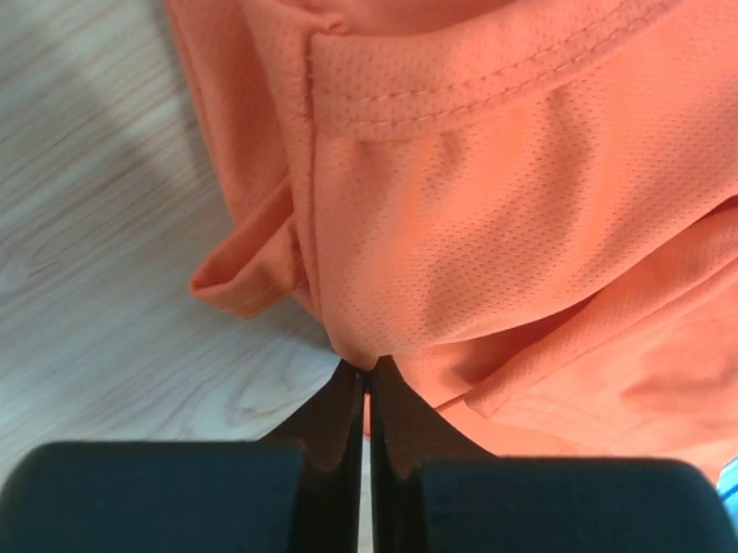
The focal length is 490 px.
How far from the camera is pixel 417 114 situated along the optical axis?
85 millimetres

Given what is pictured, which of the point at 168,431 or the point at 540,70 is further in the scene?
the point at 168,431

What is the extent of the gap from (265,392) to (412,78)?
0.326ft

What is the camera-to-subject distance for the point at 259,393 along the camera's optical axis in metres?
0.144

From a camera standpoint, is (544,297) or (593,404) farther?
(593,404)

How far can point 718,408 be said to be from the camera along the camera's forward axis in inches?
8.55

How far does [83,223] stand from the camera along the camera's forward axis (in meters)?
0.100

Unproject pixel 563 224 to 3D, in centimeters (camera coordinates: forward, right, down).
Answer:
(10.7, 4.3, -1.1)

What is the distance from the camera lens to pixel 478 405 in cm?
16.2

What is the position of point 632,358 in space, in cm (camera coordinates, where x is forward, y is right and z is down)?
(17.9, 9.8, 3.0)

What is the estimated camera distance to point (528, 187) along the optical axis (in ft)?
0.339

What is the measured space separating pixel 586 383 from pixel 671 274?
0.054 m

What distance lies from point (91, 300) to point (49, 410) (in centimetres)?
3.4

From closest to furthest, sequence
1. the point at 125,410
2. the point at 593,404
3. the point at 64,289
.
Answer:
the point at 64,289
the point at 125,410
the point at 593,404

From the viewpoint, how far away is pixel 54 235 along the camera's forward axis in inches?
3.88

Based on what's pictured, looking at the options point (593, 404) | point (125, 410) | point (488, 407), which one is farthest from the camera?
point (593, 404)

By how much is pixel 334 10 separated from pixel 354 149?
0.024 meters

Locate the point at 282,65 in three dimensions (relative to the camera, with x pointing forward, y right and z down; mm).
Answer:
(84, -15, -36)

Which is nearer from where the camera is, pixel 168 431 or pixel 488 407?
pixel 168 431

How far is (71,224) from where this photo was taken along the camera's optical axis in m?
0.099

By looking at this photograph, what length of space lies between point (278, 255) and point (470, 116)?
50mm

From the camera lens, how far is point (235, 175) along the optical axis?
0.337 feet

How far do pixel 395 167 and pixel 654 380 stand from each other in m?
0.166
